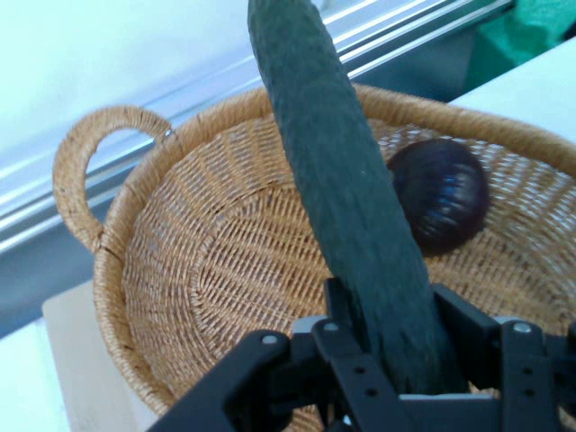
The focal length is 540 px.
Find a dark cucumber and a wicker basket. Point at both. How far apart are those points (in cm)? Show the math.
Dark cucumber: at (343, 179), depth ≈ 17.3 cm
Wicker basket: at (181, 242), depth ≈ 42.4 cm
Offset in the image plane ≈ 10.6 cm
Depth offset = 42.4 − 17.3 = 25.1 cm
Straight-line distance = √(offset in the image plane² + depth offset²) = √(10.6² + 25.1²) = 27.2 cm
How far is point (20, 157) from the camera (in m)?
0.505
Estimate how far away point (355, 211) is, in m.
0.170
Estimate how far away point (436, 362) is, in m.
0.154
